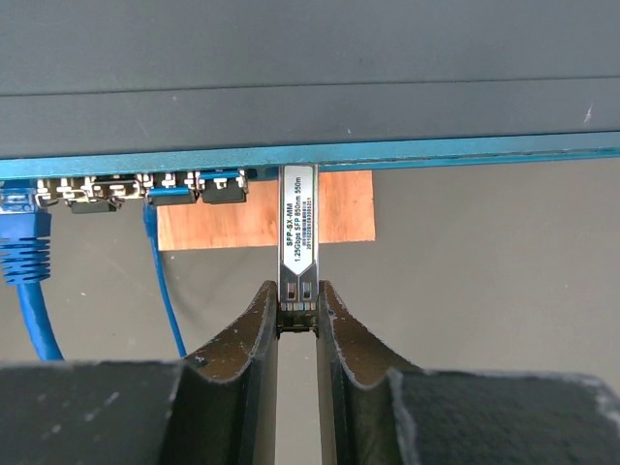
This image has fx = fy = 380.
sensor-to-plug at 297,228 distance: 12.2 centimetres.
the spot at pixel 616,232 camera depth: 45.5 centimetres.
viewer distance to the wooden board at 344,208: 40.2 centimetres.
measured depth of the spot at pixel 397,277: 41.6 centimetres.
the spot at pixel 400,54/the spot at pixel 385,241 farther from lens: The spot at pixel 385,241.
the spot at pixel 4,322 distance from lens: 36.3 centimetres.
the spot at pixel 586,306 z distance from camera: 44.7 centimetres.
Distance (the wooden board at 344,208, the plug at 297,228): 28.4 centimetres.
